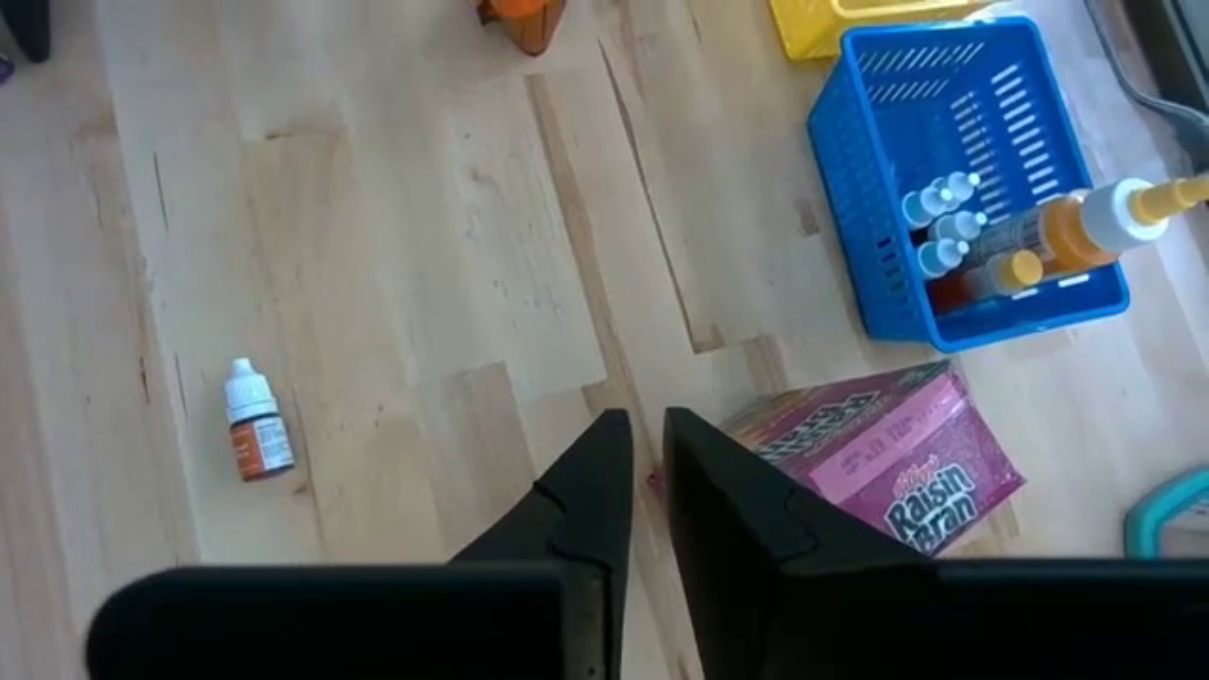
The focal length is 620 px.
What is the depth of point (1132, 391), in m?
0.344
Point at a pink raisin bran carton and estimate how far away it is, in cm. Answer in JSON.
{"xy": [879, 437], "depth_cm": 17.0}
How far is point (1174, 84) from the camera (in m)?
0.384
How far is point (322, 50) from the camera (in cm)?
28.4
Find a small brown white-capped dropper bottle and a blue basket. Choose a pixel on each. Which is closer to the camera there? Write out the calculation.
Small brown white-capped dropper bottle: at (257, 425), depth: about 23.4 cm
Blue basket: at (937, 104), depth: about 34.2 cm
Compare the depths: 23.4 < 34.2
Closer: small brown white-capped dropper bottle
